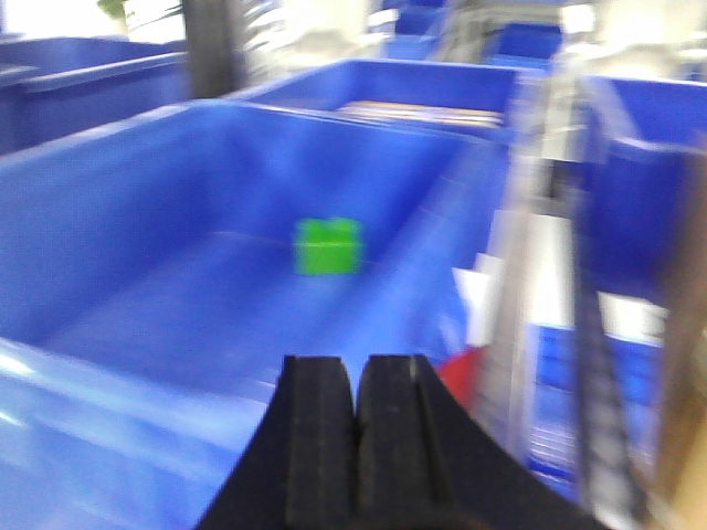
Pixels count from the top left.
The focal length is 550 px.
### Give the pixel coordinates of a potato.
no potato in view

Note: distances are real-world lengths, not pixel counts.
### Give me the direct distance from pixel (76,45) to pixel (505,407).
around 1.095 metres

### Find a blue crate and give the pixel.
(133,220)

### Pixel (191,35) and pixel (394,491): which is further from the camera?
pixel (191,35)

